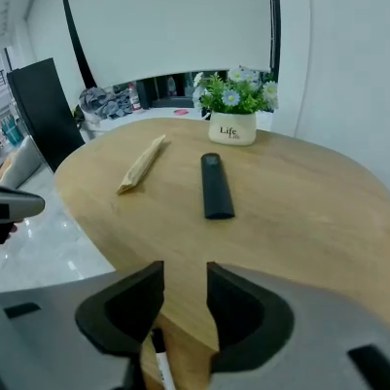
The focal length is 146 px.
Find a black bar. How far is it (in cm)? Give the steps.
Position in the image: (213, 185)
Edge pixels: (202, 188), (227, 184)
Span in pixels = √((227 - 202)² + (188 - 184)²) = 25 px
Real span ≈ 4.2 cm
Depth = focal length · real span / span in pixels = 146 · 4.2 / 25 = 24.5 cm
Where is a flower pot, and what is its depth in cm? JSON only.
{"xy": [233, 112], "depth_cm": 30.2}
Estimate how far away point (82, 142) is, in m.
1.214
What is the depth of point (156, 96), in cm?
106.2
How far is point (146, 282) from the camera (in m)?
0.081
